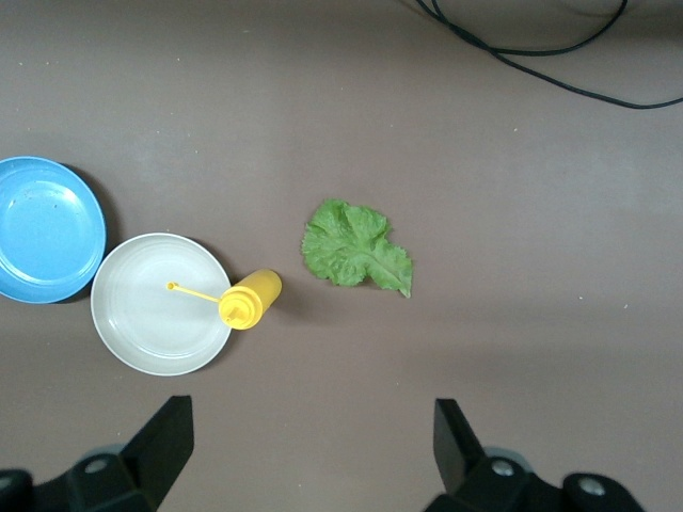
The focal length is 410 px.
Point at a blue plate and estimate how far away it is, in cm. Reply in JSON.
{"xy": [53, 234], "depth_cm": 56.5}
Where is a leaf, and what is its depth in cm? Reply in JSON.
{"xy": [347, 250], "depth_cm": 55.6}
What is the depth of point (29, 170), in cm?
55.0
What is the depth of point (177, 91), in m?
0.552
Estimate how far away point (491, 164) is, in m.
0.556
